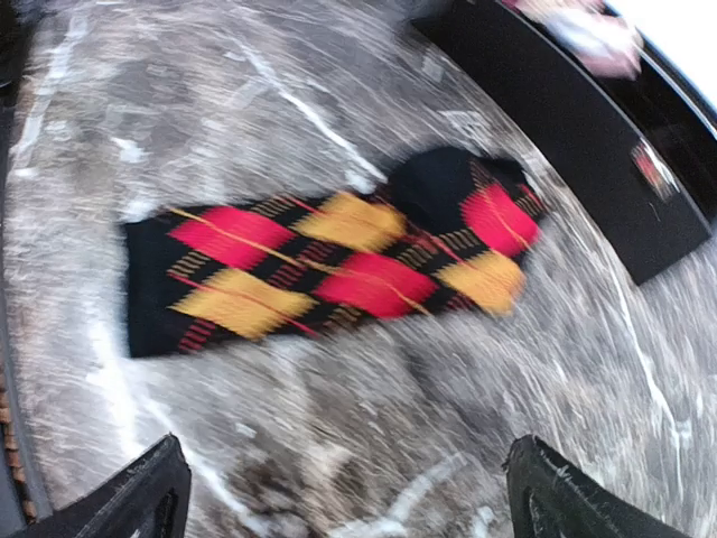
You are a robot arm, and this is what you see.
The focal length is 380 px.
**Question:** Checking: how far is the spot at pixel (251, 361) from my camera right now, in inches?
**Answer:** In this image, the depth of the spot at pixel (251, 361) is roughly 6 in.

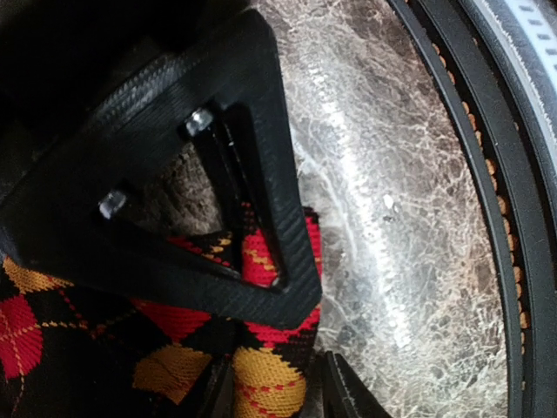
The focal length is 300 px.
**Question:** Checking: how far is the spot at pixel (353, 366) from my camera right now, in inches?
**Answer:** In this image, the depth of the spot at pixel (353, 366) is roughly 4 in.

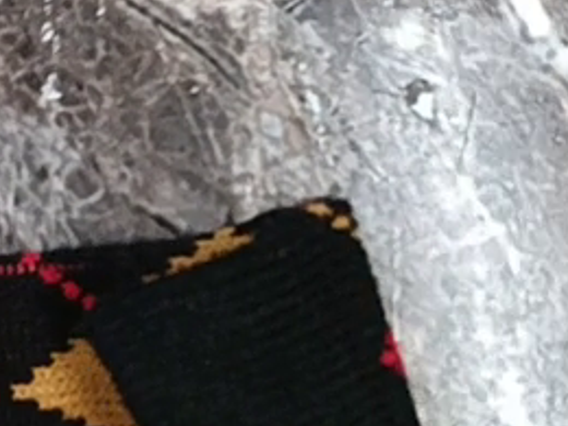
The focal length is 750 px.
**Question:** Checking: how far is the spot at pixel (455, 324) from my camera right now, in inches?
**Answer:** In this image, the depth of the spot at pixel (455, 324) is roughly 4 in.

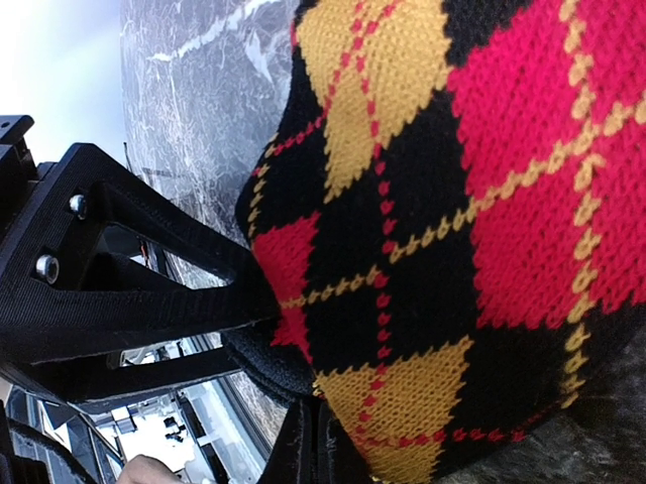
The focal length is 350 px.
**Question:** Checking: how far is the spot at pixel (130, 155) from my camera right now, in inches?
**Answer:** In this image, the depth of the spot at pixel (130, 155) is roughly 18 in.

